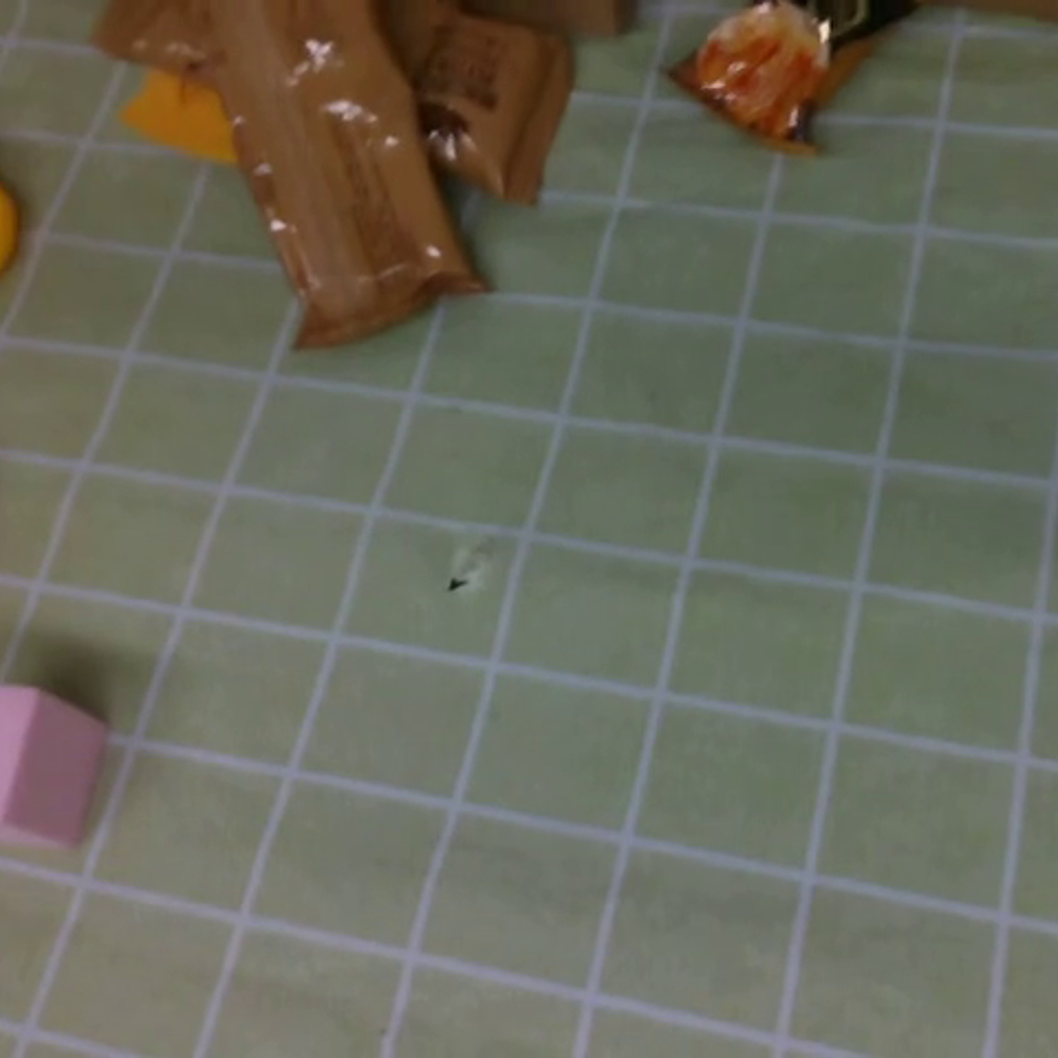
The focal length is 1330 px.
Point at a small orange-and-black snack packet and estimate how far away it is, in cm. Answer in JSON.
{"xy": [779, 56], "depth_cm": 41.8}
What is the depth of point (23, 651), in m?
0.393
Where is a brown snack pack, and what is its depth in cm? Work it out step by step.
Pixel: (314, 89)
Endpoints: (251, 180), (414, 127)
Apparent size = sqrt((414 - 251)^2 + (180 - 127)^2) = 171 px
Real size ≈ 5.3 cm
Depth = focal length * real size / apparent size = 1330 * 5.3 / 171 = 41.2 cm
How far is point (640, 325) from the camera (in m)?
0.408
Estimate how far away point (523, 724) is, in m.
0.364
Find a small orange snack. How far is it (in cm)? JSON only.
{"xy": [181, 115], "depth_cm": 46.0}
